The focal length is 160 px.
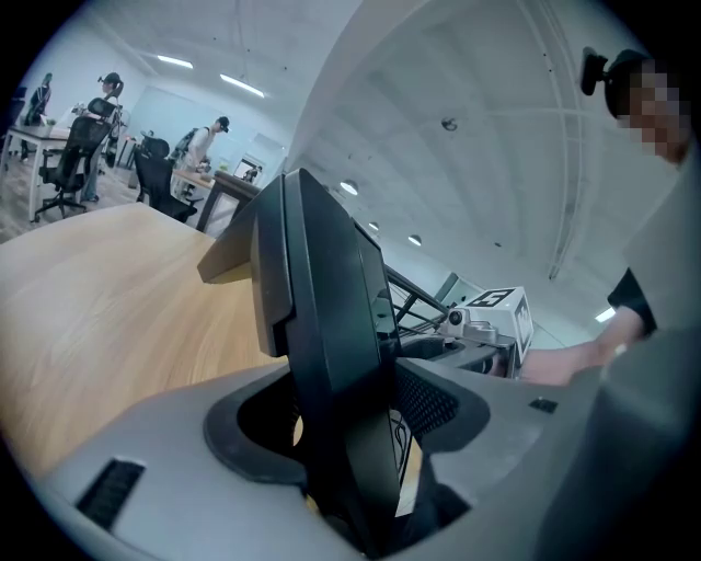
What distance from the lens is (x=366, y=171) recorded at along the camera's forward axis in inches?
171.47

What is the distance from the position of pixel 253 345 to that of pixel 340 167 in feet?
18.795

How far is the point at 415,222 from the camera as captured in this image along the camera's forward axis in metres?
5.551

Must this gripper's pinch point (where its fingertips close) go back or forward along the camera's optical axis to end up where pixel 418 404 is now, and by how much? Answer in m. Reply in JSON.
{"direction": "back", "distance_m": 0.029}

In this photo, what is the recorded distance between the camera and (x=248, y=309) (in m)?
0.388

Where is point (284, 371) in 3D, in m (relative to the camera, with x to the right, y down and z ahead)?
(-0.038, 0.054, 0.087)

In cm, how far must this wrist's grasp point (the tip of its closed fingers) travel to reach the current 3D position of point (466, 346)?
11.3

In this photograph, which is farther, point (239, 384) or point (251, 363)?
point (251, 363)

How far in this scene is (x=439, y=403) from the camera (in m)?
0.065

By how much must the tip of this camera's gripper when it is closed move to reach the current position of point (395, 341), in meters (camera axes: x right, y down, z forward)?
(0.030, -0.004, 0.019)

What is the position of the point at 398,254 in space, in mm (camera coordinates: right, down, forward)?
(2104, -1124, 6922)

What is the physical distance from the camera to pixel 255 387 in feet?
0.222

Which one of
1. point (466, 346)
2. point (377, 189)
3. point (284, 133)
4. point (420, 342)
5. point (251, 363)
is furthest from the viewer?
point (377, 189)

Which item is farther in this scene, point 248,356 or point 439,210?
point 439,210

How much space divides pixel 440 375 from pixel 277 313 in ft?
0.306

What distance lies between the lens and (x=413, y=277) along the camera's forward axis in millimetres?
6740

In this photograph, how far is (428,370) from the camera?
83 mm

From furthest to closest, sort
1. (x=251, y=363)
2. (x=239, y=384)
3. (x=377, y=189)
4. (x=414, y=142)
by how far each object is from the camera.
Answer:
(x=377, y=189)
(x=414, y=142)
(x=251, y=363)
(x=239, y=384)

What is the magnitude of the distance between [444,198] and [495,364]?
16.217 ft

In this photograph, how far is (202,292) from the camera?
32.5 cm

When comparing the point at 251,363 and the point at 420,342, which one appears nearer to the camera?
the point at 420,342

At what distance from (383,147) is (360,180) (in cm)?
166.1

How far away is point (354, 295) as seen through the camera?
0.349ft

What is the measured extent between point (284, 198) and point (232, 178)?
75.0 centimetres

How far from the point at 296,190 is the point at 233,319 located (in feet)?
1.192

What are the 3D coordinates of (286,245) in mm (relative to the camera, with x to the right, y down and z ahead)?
(-33, -19, 84)

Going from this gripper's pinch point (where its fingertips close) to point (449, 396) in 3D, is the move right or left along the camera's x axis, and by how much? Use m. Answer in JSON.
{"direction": "right", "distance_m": 0.038}
